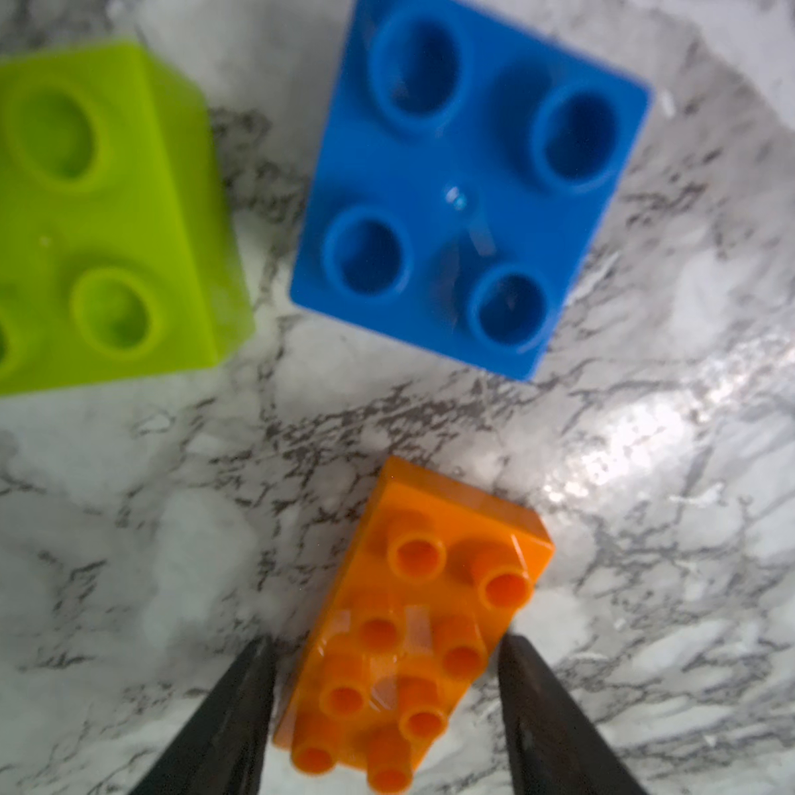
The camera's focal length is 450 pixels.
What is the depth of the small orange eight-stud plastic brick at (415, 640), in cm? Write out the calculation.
Actual span ≈ 2.9 cm
Edge pixels: (325, 600), (485, 671)
Apparent span = √((485 - 325)² + (671 - 600)²) = 175 px
Depth = focal length × actual span / apparent span = 450 × 2.9 / 175 = 7.5 cm
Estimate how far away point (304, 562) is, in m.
0.080
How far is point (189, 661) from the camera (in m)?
0.088
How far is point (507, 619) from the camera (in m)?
0.076
